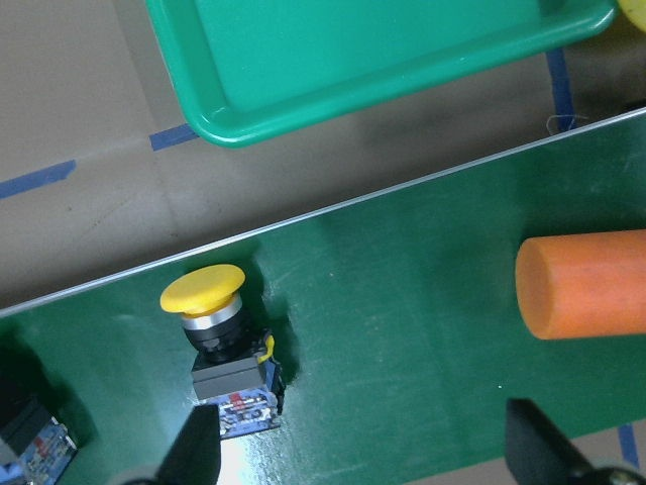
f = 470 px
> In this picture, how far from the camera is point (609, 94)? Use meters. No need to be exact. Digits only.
0.28
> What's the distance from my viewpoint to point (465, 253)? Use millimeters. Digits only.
228
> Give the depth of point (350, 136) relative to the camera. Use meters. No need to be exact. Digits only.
0.29
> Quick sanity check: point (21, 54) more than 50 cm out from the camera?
no
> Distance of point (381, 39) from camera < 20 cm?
no
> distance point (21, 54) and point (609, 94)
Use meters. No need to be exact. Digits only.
0.36
